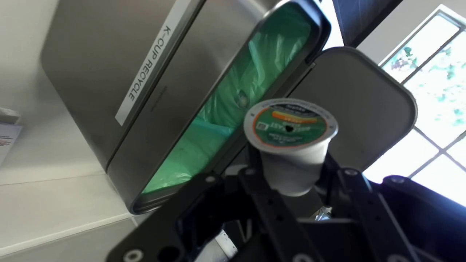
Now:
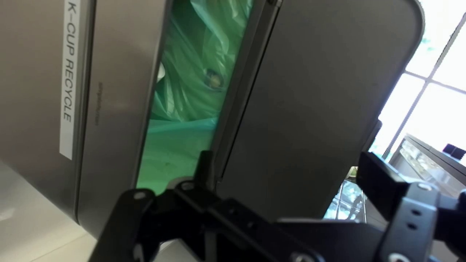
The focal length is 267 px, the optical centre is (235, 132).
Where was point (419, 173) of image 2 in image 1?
hidden
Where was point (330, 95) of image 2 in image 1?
hidden
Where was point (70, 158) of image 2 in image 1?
[121, 124]
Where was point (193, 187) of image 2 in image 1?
on the gripper
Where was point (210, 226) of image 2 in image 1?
on the gripper
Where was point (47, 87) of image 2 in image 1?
[125, 70]
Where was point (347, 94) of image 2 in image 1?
[339, 151]
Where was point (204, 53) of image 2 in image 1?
[243, 78]
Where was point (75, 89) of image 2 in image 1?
[146, 81]
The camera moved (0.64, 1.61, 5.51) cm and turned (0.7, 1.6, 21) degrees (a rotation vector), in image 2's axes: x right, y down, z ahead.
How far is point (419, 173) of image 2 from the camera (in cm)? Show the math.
Same point in image 1: hidden, so can't triangulate
Estimated depth ≈ 104.3 cm
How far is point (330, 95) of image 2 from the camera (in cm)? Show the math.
Same point in image 1: hidden, so can't triangulate
Estimated depth ≈ 22.0 cm
